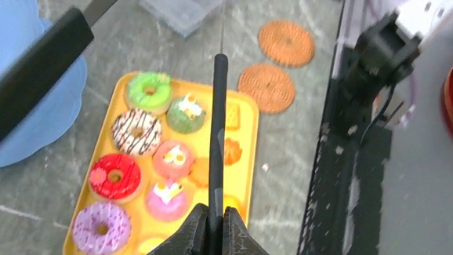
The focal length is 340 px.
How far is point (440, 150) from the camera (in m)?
0.590
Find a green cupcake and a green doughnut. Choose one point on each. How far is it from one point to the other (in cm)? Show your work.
Green cupcake: at (186, 114), depth ~ 48.4 cm
Green doughnut: at (149, 87), depth ~ 50.0 cm
Gap in the image plane ~ 7.1 cm
Depth gap = 50.0 - 48.4 = 1.6 cm
Distance = sqrt(gap in the image plane**2 + depth gap**2) = sqrt(7.1**2 + 1.6**2) = 7.3 cm
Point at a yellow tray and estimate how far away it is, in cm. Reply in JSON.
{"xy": [149, 229], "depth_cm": 44.2}
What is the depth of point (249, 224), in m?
0.474
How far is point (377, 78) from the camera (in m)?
0.514
